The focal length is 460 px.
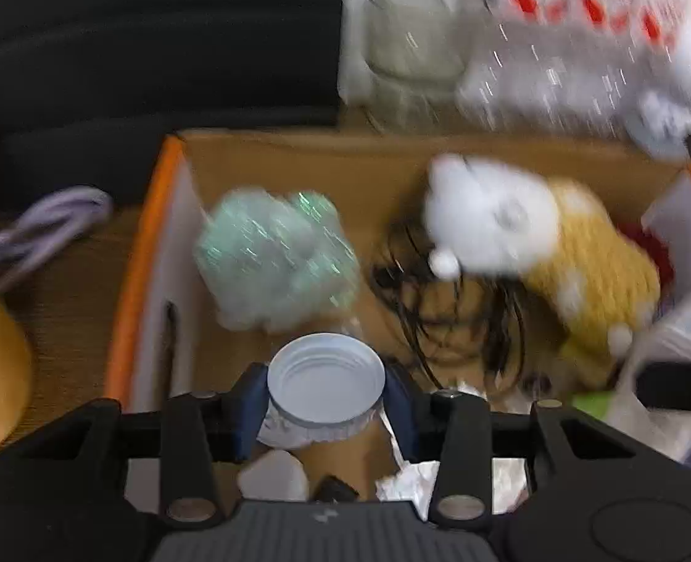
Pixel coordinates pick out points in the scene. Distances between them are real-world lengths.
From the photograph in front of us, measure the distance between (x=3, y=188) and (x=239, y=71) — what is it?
0.605ft

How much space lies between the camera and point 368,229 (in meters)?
0.257

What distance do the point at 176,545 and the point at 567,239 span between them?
0.208 metres

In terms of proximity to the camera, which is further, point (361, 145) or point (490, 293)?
point (490, 293)

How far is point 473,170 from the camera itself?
197 millimetres

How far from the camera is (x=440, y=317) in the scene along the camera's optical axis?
0.236 meters

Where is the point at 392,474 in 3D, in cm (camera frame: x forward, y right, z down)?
(19.0, 2.1, 8.5)

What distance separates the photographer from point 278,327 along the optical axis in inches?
8.53

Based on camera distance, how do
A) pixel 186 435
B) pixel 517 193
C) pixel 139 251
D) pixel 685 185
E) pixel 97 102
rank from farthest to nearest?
pixel 685 185, pixel 97 102, pixel 517 193, pixel 139 251, pixel 186 435

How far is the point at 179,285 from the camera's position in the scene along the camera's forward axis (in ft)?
0.644

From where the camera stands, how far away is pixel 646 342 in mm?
145

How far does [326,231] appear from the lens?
0.203 meters

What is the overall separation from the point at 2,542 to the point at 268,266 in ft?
0.505

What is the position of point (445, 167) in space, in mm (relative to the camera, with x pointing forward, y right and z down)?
(202, 46, -51)

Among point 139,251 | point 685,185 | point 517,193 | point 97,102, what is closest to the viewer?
point 139,251

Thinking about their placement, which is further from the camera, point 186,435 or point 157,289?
point 157,289

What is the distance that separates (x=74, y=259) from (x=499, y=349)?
248mm

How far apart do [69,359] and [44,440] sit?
163 mm

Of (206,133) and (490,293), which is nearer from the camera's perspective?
(206,133)

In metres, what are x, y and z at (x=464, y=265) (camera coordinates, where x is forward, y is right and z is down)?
(0.206, 0.055, -0.007)

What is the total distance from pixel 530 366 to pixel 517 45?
22.5 cm

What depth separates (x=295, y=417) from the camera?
0.134 metres

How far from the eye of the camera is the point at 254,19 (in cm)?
19.6
